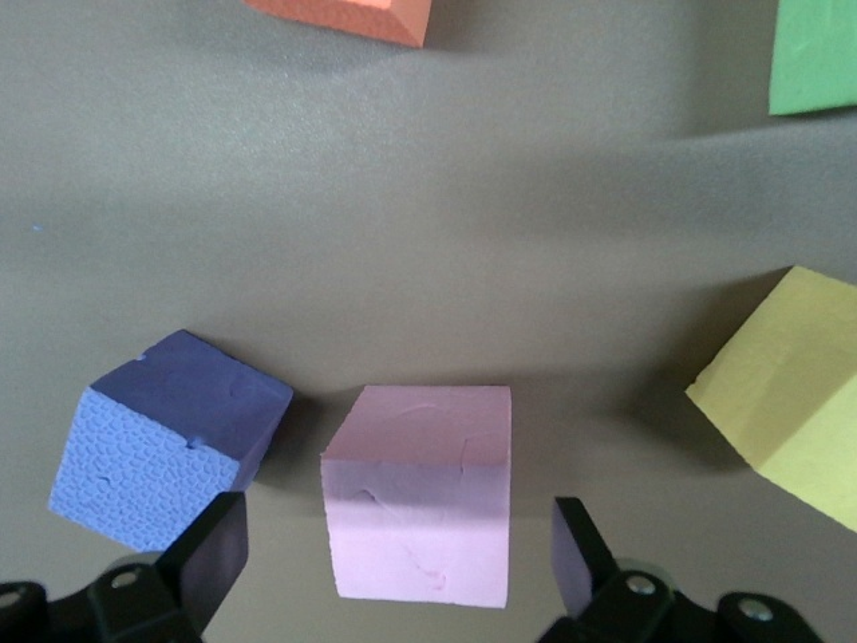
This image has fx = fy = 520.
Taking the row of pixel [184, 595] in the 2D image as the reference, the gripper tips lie above it.
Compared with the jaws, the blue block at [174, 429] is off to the left.
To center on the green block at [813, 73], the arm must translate right.
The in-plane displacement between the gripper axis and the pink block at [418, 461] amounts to 6 millimetres to the right and 18 millimetres up.
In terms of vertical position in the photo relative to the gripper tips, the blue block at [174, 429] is further up.
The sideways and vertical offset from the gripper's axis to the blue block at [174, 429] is 78 millimetres to the left and 26 millimetres up.
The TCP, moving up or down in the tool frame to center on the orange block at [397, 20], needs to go 150 millimetres up.
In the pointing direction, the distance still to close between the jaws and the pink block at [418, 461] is 8 millimetres.
